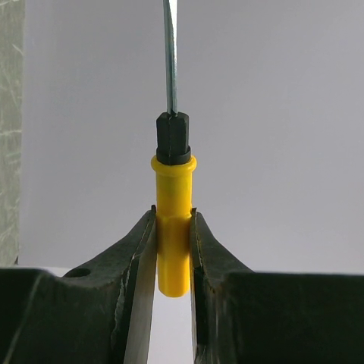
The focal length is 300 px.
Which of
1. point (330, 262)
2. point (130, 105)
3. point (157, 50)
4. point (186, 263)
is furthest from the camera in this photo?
point (330, 262)

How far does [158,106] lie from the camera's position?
652 millimetres

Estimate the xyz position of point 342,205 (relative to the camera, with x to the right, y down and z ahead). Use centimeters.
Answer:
(43.4, 6.5, 80.0)

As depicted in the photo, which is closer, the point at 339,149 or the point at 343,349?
the point at 343,349

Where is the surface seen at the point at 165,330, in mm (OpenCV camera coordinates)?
(-41, 370, 744)

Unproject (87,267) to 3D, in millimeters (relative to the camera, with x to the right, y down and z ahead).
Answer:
(-25, 23, 80)

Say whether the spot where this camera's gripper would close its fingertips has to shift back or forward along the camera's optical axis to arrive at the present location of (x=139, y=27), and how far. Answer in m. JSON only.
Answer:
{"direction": "forward", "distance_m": 0.432}

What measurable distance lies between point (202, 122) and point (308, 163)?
28.9cm

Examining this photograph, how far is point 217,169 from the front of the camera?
718 mm

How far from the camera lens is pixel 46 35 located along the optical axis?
0.57 meters

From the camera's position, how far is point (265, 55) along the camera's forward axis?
2.010 feet

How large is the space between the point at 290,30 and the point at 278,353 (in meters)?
0.68

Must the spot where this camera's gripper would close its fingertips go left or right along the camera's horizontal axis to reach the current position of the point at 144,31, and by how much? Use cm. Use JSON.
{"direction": "left", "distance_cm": 7.0}

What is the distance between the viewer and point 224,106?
0.66 m

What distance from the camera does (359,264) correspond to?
2.969 ft

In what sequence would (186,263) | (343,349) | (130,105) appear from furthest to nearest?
(130,105), (186,263), (343,349)

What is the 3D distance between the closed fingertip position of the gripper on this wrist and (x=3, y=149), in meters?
0.49

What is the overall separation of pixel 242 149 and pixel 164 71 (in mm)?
249

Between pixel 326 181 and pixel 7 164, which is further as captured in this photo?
pixel 326 181

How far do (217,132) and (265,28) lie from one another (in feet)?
0.75

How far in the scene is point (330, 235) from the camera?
2.761 feet

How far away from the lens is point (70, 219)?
29.25 inches

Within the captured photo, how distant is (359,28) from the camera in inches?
23.81

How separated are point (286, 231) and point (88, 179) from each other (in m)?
0.54

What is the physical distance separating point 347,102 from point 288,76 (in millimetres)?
162

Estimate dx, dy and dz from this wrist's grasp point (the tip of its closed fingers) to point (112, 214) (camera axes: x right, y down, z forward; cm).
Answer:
(-17.0, 6.5, 60.3)

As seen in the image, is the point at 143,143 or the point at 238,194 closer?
the point at 143,143
